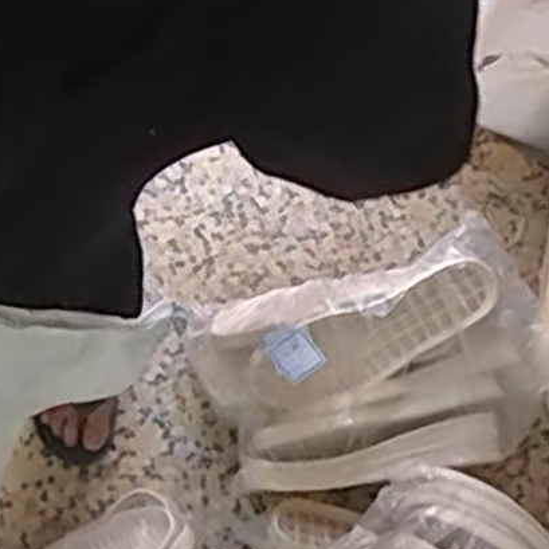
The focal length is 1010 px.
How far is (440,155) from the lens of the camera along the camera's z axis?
2.464 ft

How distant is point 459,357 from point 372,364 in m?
0.099

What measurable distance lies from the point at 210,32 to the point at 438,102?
0.211 metres

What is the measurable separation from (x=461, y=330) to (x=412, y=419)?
0.374ft

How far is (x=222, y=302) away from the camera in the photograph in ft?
4.125

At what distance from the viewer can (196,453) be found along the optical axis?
3.991ft

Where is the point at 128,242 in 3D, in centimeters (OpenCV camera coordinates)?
(-14.7, -3.2, 100.5)

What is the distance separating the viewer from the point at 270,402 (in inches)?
44.78

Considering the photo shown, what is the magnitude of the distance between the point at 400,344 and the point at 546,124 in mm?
334

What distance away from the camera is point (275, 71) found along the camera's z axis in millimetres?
565

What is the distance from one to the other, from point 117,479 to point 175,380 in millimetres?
140

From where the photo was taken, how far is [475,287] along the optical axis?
1.170 meters

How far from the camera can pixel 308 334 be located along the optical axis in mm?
1140

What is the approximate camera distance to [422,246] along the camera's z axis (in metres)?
1.296

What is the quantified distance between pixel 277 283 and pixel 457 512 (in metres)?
0.362

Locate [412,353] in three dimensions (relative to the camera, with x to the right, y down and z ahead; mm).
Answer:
(155, 90, 1154)

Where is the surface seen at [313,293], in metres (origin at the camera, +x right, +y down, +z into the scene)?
(0.045, 0.023, 1.195)

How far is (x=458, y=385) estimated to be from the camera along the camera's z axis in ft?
3.778
